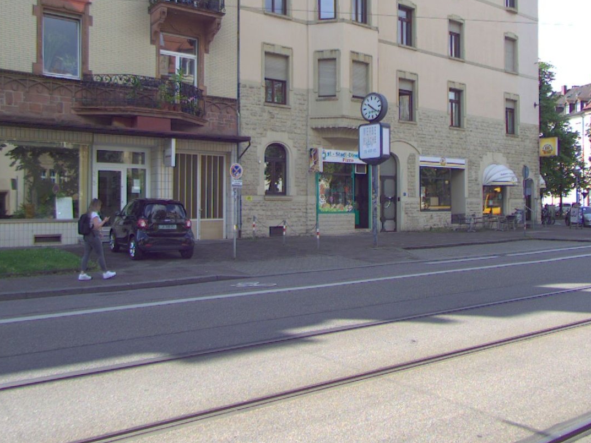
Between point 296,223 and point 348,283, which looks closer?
point 348,283

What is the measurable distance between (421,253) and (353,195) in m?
7.86

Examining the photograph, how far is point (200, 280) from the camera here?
35.6 feet

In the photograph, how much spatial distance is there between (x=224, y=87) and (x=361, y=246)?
7.67 m

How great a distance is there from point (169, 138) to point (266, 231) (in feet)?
18.0

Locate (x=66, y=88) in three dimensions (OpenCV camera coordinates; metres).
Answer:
(-7.16, -3.99, 16.40)

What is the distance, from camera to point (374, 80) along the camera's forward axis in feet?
77.0

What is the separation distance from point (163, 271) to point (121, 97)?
318 inches

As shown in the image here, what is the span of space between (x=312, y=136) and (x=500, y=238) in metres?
8.96

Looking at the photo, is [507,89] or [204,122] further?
[507,89]

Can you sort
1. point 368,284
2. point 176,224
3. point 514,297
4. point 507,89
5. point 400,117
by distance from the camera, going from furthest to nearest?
point 507,89 → point 400,117 → point 176,224 → point 368,284 → point 514,297

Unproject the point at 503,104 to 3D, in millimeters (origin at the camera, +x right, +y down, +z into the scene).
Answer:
(11914, -6473, 31687)

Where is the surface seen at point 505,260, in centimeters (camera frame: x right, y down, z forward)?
(559, 99, 1494)

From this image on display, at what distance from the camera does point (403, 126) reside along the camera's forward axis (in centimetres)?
2610

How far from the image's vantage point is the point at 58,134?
641 inches

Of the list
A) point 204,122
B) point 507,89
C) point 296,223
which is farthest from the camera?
point 507,89

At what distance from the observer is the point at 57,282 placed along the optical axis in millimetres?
10110

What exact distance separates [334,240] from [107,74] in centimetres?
928

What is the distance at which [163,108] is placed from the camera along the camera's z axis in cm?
1739

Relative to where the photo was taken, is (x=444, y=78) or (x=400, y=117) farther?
(x=444, y=78)

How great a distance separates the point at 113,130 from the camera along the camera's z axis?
17343 mm

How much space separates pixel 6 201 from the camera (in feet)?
66.5

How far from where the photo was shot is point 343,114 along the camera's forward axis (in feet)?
72.6
